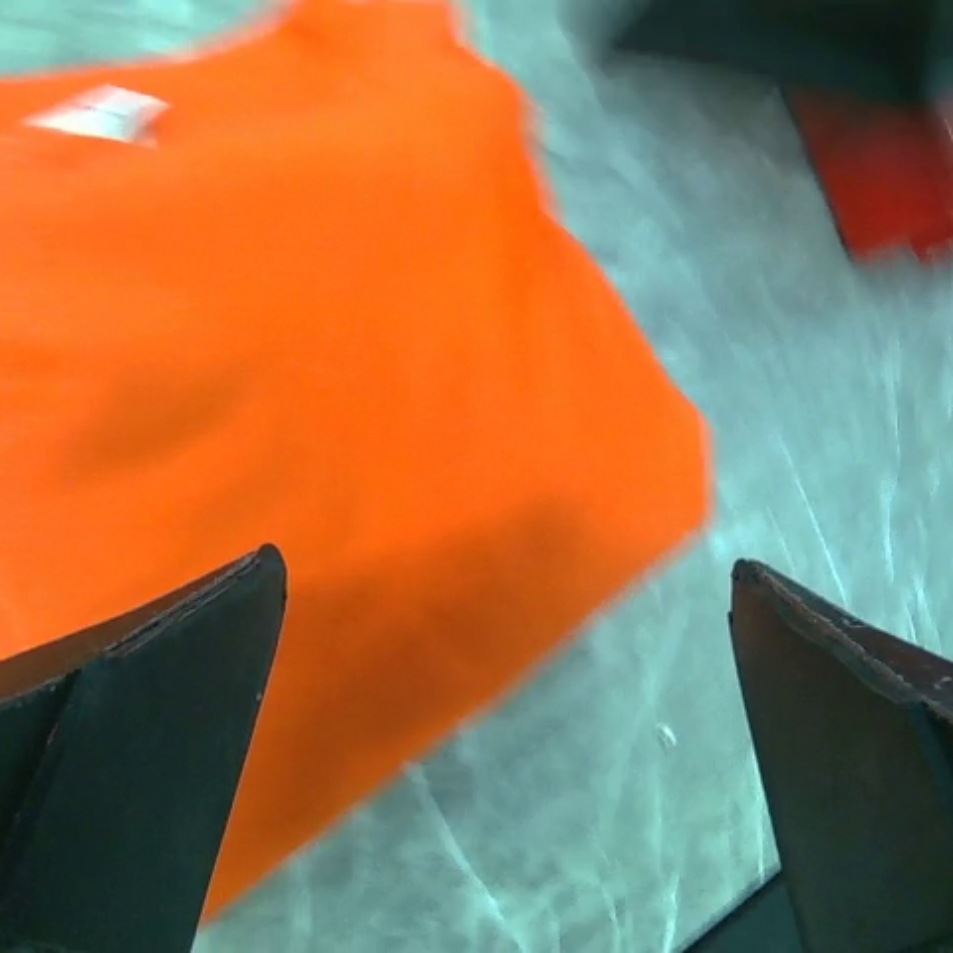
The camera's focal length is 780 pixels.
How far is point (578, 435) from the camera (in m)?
0.261
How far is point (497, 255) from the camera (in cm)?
26.0
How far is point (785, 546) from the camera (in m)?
0.341
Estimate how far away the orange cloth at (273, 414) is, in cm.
22.2
